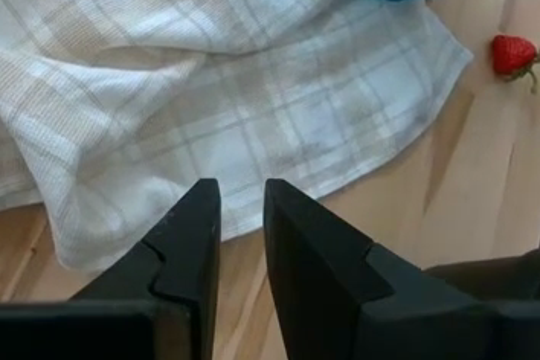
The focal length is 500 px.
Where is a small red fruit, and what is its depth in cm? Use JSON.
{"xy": [517, 54], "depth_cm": 39.5}
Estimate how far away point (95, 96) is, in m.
0.226
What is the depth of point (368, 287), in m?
0.062
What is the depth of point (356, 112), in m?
0.343
